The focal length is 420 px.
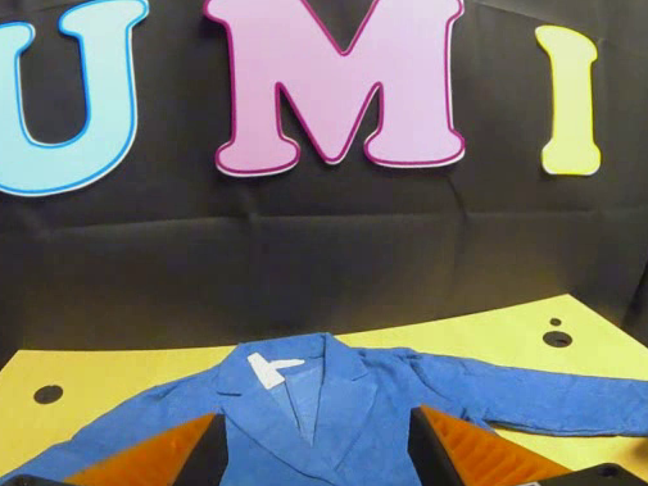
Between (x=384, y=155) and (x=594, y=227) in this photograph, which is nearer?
(x=384, y=155)

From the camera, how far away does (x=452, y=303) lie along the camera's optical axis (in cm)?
72.6

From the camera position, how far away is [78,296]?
605 millimetres

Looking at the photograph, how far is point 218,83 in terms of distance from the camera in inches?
20.41

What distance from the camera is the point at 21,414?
45.7 cm

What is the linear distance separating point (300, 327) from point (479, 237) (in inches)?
14.01

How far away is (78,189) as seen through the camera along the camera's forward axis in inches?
20.95

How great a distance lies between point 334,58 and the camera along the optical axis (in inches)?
20.52

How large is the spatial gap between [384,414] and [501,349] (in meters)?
0.269

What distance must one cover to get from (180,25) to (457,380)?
2.301ft

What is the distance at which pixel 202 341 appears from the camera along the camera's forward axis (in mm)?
677

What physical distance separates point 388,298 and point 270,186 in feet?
0.967

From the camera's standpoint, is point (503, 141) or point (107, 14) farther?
point (503, 141)

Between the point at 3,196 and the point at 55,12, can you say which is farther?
the point at 3,196

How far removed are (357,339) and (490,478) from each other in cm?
61.6

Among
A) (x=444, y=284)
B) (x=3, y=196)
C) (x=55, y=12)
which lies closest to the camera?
(x=55, y=12)

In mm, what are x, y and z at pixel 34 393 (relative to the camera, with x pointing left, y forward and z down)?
(480, 515, 285)

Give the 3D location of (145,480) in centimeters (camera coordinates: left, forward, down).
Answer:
(4.9, 8.9, 7.6)

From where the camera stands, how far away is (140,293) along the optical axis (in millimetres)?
621

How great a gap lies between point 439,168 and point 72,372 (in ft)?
2.387

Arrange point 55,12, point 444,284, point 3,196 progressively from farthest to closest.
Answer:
1. point 444,284
2. point 3,196
3. point 55,12

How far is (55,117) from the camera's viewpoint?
480 mm

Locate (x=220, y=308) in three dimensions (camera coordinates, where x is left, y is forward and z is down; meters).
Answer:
(0.172, 0.656, 0.123)
